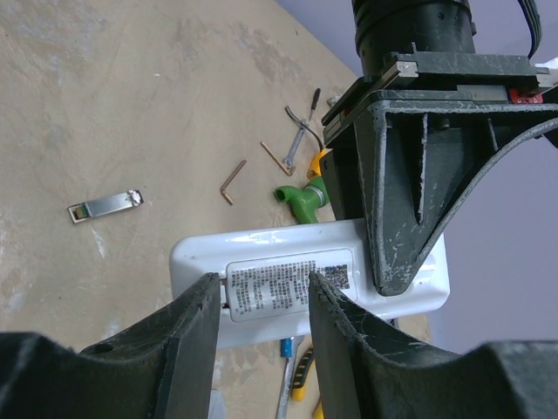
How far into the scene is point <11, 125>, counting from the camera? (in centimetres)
27.3 centimetres
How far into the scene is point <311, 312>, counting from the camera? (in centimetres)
12.9 centimetres
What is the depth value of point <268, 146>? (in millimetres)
490 millimetres
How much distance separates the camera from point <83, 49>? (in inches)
13.3 inches
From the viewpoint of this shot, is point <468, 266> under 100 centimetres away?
yep
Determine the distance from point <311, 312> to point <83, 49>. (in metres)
0.332 metres
